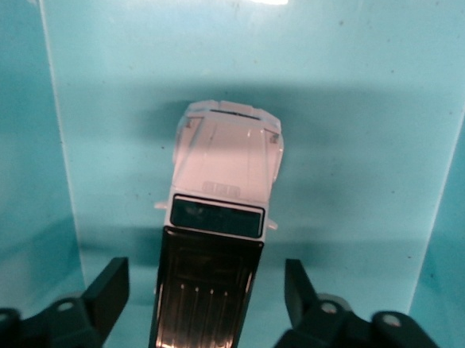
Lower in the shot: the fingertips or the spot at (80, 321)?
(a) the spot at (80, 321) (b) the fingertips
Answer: (a)
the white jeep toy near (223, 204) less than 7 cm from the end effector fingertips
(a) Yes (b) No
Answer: (a)
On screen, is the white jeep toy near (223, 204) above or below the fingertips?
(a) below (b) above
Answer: (b)
